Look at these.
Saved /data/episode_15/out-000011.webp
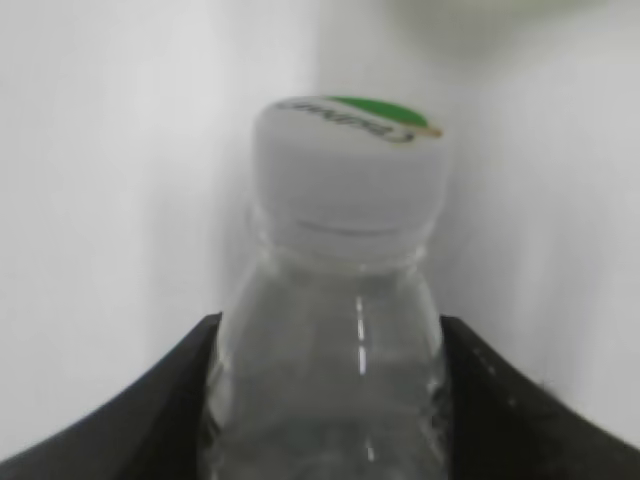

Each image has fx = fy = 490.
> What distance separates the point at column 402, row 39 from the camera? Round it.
approx. 14 centimetres
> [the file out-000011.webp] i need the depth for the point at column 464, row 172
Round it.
approx. 15 centimetres
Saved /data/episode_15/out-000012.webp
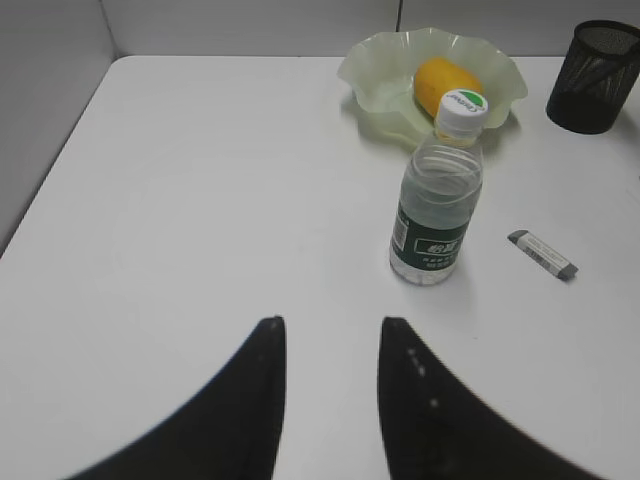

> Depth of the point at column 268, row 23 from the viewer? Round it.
approx. 65 centimetres
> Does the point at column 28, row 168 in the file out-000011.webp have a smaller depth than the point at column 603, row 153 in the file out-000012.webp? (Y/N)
Y
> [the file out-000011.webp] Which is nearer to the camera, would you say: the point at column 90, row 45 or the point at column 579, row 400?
the point at column 90, row 45
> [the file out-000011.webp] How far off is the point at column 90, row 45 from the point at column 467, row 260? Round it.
approx. 13 centimetres
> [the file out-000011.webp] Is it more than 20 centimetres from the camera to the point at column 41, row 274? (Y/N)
N
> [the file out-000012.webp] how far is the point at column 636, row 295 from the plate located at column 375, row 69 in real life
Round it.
approx. 37 centimetres
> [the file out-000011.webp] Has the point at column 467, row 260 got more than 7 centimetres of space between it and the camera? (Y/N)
Y
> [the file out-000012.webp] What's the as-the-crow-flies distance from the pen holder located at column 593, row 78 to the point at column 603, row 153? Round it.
approx. 8 centimetres
